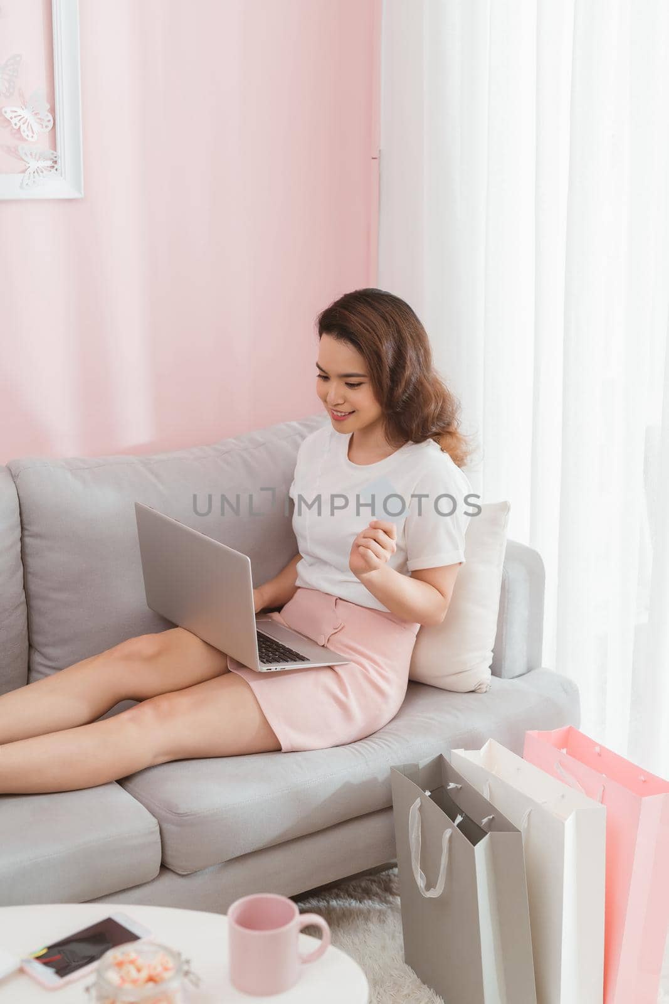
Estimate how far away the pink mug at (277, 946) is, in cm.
110.2
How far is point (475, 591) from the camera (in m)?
2.006
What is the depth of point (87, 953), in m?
1.153
